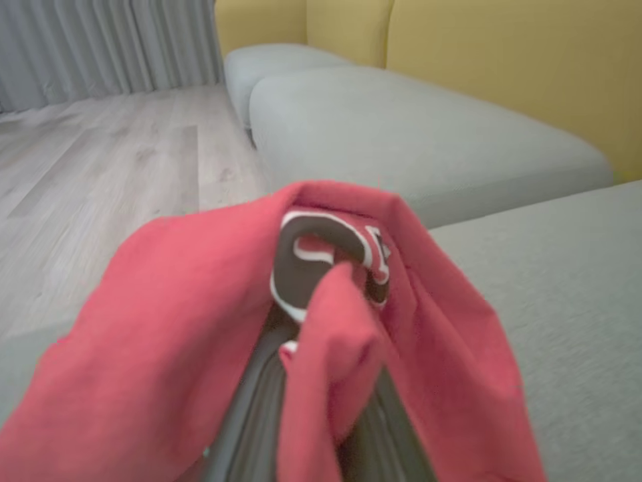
Could you estimate how far point (385, 61) is from the camera? Reply in plain English. -> That's 144.5 cm.
Could you estimate how far point (275, 99) is from the camera? Reply in plain English. -> That's 101.2 cm.
Could you estimate how far point (409, 95) is from the camera? Reply in plain English. -> That's 87.5 cm.
Could you estimate how far point (47, 100) is from the camera? Reply in plain English. -> That's 267.0 cm.
Could you estimate how far point (556, 242) is from the camera? Reply in plain English. -> That's 33.0 cm.
Could you estimate how far point (295, 128) is from the camera? Reply in plain English. -> That's 78.1 cm.
What's the depth of point (186, 193) in this frame? Reply in plain English. -> I'd say 126.3 cm.
dist point (556, 242) to point (186, 193)? Reply in plain English. -> About 121.7 cm, straight-line.
